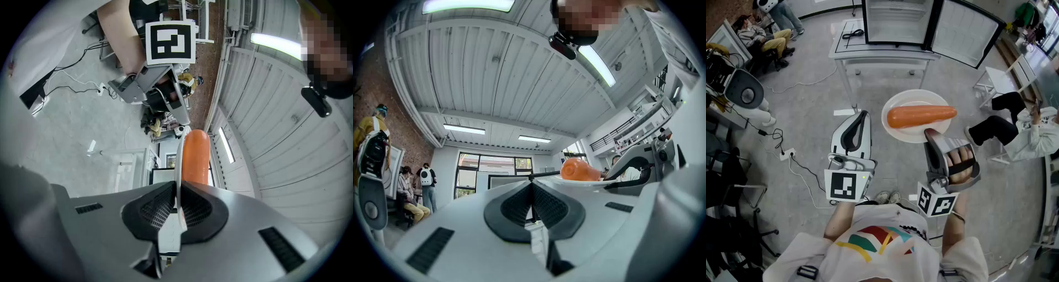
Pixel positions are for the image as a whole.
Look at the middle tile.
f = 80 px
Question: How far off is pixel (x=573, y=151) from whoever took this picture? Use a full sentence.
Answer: By my estimate, pixel (x=573, y=151) is 6.66m from the camera.

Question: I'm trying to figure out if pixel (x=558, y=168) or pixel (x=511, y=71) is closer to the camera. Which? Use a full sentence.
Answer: For pixel (x=558, y=168) versus pixel (x=511, y=71), closer to the camera is pixel (x=511, y=71).

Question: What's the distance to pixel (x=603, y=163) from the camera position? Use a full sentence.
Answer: From the viewpoint of this photo, pixel (x=603, y=163) is 7.08m away.

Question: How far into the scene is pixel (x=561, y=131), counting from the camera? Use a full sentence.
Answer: The photo places pixel (x=561, y=131) at a depth of 3.11m.

